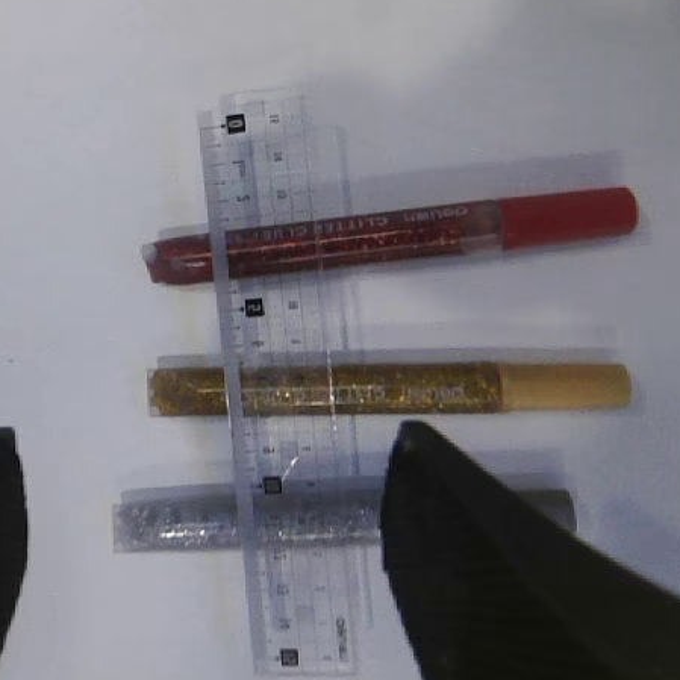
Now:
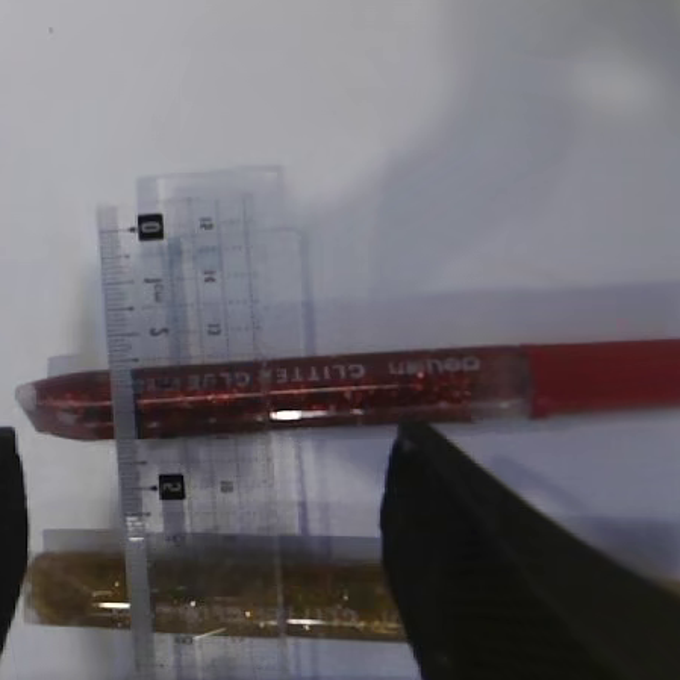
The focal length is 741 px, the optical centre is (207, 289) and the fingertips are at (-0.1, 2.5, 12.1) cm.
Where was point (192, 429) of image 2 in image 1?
[268, 267]
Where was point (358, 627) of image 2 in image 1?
[385, 403]
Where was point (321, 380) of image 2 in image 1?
[357, 229]
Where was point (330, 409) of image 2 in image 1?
[364, 248]
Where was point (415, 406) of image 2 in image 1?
[422, 243]
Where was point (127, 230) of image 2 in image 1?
[219, 127]
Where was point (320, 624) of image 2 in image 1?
[358, 402]
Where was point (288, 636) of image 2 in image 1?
[336, 414]
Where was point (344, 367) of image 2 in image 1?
[373, 219]
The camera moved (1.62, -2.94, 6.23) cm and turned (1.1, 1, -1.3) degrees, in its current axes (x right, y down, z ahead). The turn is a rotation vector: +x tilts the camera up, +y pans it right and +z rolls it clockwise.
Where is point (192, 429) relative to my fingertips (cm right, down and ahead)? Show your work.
In image 1: (268, 267)
Lens distortion: small
Without the rotation = (268, 267) rotated by (-1.1, -1, 1.3) degrees = (255, 282)
Parallax in y = 282 - 429 = -147 px
Pixels from centre = 282 - 289 = -7 px
Depth = (focal length × move down - pixels from centre × move ahead) / parallax = (741 × (-2.94) - (-7) × 6.23) / (-147) = (-2178.54 - (-43.61)) / (-147) = -2134.93 / (-147) = 14.5 cm
Right of the camera = (x - centre x) × depth / focal length = (192 - 207) × 14.5 / 741 = -0.3 cm
Down from the camera = (y - centre y) × depth / focal length = (429 - 289) × 14.5 / 741 = 2.7 cm
From the fingertips = (right, down, depth) - fingertips = (-0.3, 2.7, 14.5) - (-0.1, 2.5, 12.1) = (-0.2, 0.2, 2.4) cm
If I closed now, would that point be between the fingertips? no
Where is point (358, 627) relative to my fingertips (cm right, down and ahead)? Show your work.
In image 1: (385, 403)
Lens distortion: small
Without the rotation = (385, 403) rotated by (-1.1, -1, 1.3) degrees = (369, 421)
Parallax in y = 421 - 627 = -206 px
Pixels from centre = 421 - 289 = 132 px
Depth = (focal length × move down - pixels from centre × move ahead) / parallax = (741 × (-2.94) - 132 × 6.23) / (-206) = (-2178.54 - 822.36) / (-206) = -3000.9 / (-206) = 14.6 cm
Right of the camera = (x - centre x) × depth / focal length = (358 - 207) × 14.6 / 741 = 3.0 cm
Down from the camera = (y - centre y) × depth / focal length = (627 - 289) × 14.6 / 741 = 6.7 cm
From the fingertips = (right, down, depth) - fingertips = (3.0, 6.7, 14.6) - (-0.1, 2.5, 12.1) = (3.1, 4.2, 2.5) cm
If I closed now, would that point be between the fingertips? no
